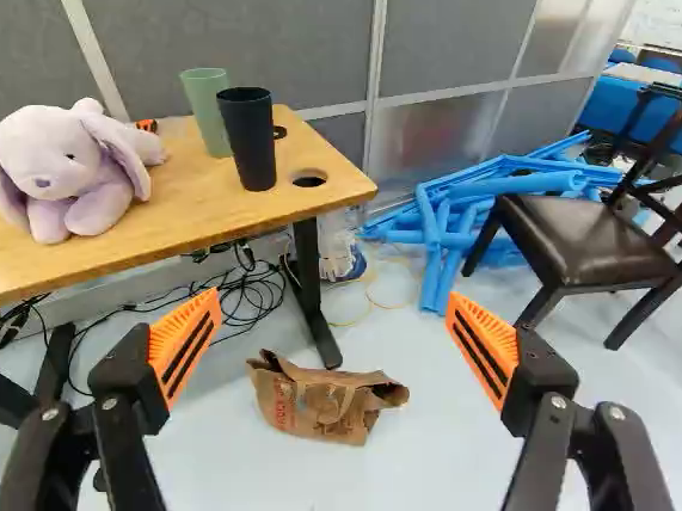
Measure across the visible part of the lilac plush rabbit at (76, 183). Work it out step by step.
Physical size ≈ 18.1 cm
Opposite edges: (62, 108), (87, 236)
Apparent size = sqrt((87 - 62)^2 + (236 - 108)^2) = 130 px
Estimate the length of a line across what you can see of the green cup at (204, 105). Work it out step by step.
Physical size ≈ 17.1 cm
Opposite edges: (203, 68), (207, 152)
Apparent size = sqrt((207 - 203)^2 + (152 - 68)^2) = 84 px
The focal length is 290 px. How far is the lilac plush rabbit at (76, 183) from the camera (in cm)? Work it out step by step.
Depth = focal length * physical size / apparent size = 290 * 18.1 / 130 = 40.4 cm
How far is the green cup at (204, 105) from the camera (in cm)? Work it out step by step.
Depth = focal length * physical size / apparent size = 290 * 17.1 / 84 = 59.0 cm
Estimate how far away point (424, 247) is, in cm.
146.9
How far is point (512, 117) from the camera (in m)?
1.649
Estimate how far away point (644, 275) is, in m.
0.801
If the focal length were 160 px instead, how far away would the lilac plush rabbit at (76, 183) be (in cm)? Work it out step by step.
Depth = focal length * physical size / apparent size = 160 * 18.1 / 130 = 22.3 cm
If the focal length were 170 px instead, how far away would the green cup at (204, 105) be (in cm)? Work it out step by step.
Depth = focal length * physical size / apparent size = 170 * 17.1 / 84 = 34.6 cm
